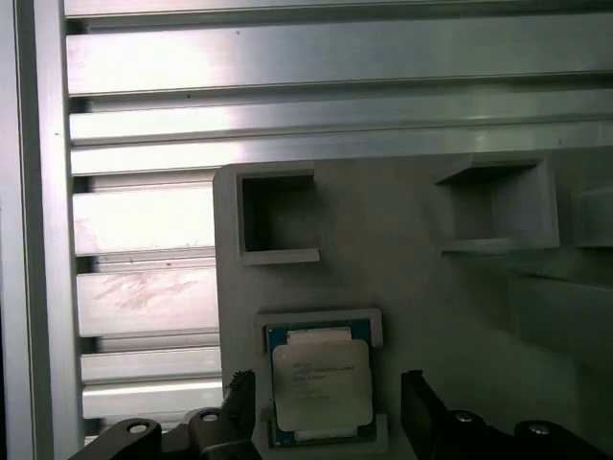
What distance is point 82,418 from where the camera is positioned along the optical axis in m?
0.186

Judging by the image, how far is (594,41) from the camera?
0.639ft

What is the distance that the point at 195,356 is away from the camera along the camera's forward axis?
18.7 cm

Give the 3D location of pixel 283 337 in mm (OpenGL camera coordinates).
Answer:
(-10, -46, -169)

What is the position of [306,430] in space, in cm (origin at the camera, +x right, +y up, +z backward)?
(0.1, -8.7, -16.8)

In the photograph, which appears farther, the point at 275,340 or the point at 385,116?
the point at 385,116

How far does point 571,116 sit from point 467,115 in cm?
5.4

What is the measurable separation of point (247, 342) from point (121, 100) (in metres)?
0.137

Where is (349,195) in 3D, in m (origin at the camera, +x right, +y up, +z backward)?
(0.022, 0.019, -0.185)

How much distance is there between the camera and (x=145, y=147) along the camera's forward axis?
0.622ft

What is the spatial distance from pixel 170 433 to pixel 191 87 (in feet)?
0.512

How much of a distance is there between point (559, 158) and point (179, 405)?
0.225m

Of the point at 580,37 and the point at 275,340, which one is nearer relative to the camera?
the point at 275,340

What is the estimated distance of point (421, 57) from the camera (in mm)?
193

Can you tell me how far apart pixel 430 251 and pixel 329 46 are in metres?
0.115

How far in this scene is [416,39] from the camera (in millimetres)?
193

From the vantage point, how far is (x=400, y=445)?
0.179m

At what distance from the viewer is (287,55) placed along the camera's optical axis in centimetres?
19.1

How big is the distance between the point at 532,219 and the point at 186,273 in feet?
0.516

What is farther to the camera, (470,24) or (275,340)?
(470,24)

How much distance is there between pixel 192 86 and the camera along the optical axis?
190 mm
